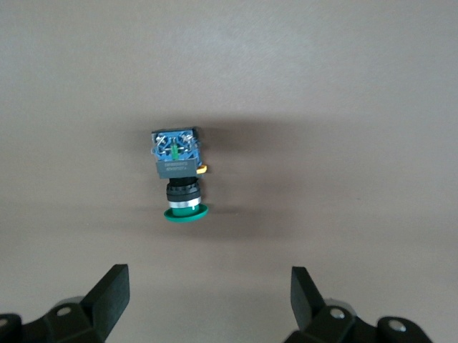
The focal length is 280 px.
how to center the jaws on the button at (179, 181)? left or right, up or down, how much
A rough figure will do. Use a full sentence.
To point right at the button at (179, 181), I need to shift 3 centimeters to the left and 4 centimeters up.
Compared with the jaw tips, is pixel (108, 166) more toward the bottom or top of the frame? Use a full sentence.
Pixel (108, 166) is closer to the top edge than the jaw tips.
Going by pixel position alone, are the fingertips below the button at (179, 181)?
Yes.
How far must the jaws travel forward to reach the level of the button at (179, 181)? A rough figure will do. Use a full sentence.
To be level with the button at (179, 181), the gripper must still advance 8 centimeters.
